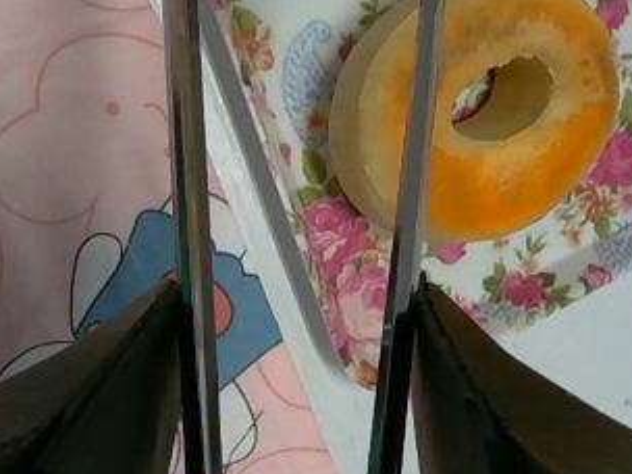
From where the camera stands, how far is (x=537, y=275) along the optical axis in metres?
0.309

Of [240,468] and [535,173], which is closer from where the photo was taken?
[535,173]

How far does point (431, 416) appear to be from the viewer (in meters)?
0.119

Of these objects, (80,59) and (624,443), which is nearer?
(624,443)

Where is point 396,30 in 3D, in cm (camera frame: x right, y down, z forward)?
(2.3, -5.9, 23.1)

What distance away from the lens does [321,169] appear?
0.875 ft

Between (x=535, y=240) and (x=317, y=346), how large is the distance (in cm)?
9.4

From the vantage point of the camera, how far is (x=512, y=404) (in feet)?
0.294

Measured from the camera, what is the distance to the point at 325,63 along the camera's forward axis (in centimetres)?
25.9

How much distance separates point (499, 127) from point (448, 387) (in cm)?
17.0

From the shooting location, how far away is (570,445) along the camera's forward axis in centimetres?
7.7

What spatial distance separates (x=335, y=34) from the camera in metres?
0.258

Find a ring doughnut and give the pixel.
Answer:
(487, 104)

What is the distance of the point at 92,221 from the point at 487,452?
186 millimetres

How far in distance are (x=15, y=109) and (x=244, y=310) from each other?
9.4cm

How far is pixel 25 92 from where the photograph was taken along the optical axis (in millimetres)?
228

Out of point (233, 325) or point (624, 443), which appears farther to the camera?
point (233, 325)

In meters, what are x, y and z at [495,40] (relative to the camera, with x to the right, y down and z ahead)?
(0.053, -0.058, 0.237)
